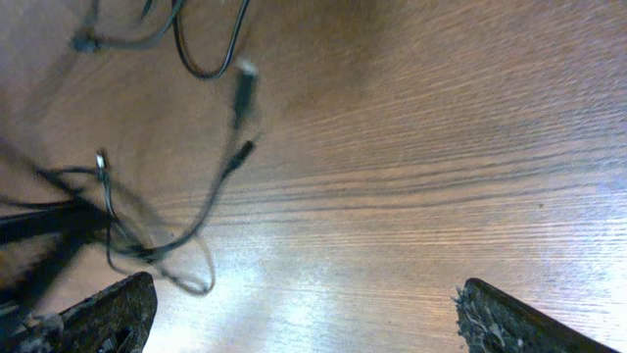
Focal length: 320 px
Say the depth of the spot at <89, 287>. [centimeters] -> 52.1
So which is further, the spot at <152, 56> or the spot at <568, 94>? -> spot at <152, 56>
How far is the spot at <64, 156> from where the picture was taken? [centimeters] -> 41.1
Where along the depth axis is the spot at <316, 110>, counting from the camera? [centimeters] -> 21.7
